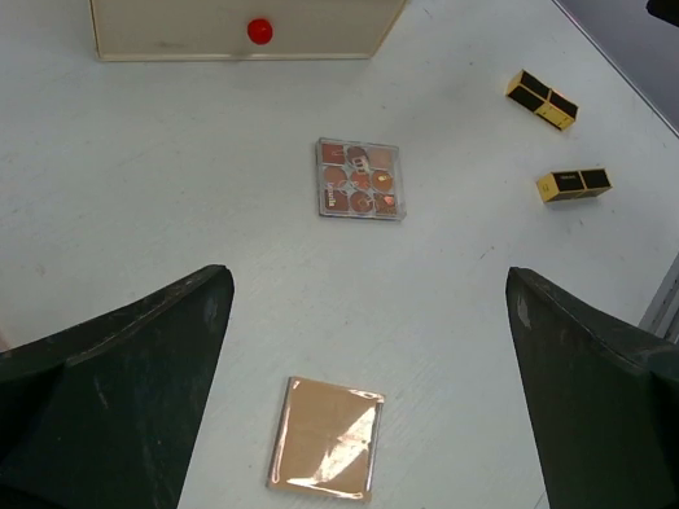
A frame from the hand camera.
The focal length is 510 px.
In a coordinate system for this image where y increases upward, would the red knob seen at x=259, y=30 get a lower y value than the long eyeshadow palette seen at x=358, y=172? no
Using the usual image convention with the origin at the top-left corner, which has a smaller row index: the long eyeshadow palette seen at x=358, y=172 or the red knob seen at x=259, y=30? the red knob
